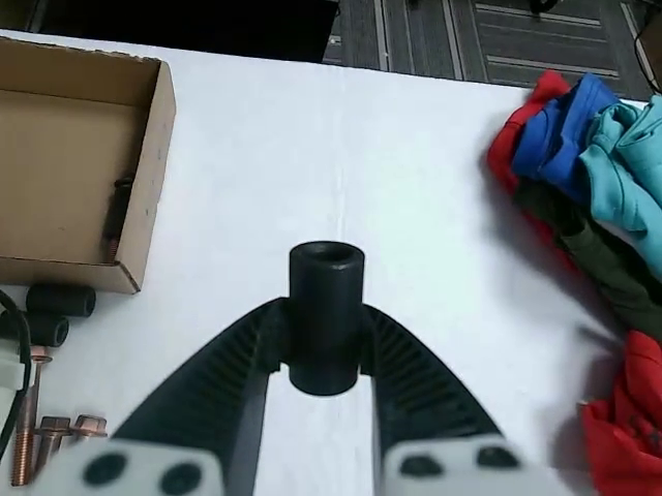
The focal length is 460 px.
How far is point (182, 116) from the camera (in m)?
0.362
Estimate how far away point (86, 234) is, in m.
0.310
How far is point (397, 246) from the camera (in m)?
0.351
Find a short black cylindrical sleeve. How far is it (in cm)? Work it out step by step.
Pixel: (326, 315)
Opposite edges: (291, 316), (365, 321)
Size in pixels = √((365 - 291)² + (321 - 316)²) = 74 px
Actual size ≈ 2.2 cm
Depth = focal length · actual size / size in pixels = 460 · 2.2 / 74 = 13.7 cm
